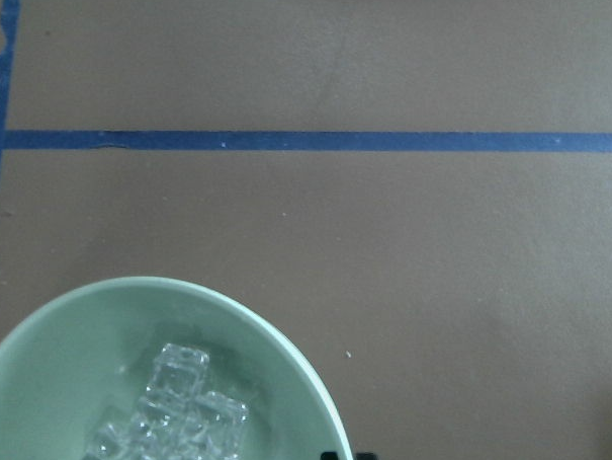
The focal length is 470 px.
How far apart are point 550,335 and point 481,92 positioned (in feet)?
0.413

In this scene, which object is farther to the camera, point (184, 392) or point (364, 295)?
point (364, 295)

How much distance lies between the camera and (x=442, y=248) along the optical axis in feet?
0.748

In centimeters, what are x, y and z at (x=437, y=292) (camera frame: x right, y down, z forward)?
(6.3, 3.0, 22.5)

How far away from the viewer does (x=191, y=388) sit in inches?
7.73

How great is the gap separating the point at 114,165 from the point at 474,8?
0.204 meters

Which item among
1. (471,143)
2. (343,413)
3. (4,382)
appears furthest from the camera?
(471,143)

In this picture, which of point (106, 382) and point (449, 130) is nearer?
point (106, 382)

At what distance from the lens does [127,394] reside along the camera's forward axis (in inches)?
7.69

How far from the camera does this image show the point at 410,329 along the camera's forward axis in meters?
0.222

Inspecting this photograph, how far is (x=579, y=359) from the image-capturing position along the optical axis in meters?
0.222

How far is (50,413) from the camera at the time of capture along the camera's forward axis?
0.186 metres

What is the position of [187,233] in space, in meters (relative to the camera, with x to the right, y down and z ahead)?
(-0.057, 0.002, 0.226)

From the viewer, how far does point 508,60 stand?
244 millimetres

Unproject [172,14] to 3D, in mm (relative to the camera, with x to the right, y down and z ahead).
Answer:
(-69, -112, 243)

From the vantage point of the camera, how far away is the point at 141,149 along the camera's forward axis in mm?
232

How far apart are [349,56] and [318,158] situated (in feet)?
0.189

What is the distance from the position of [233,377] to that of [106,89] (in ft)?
0.507

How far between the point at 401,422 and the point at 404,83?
16.6cm

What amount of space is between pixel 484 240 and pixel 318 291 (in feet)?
0.280

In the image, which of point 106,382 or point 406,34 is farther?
point 406,34

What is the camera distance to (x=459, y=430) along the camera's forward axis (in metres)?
0.215

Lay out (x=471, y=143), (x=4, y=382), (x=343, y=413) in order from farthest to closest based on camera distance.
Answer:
(x=471, y=143)
(x=343, y=413)
(x=4, y=382)
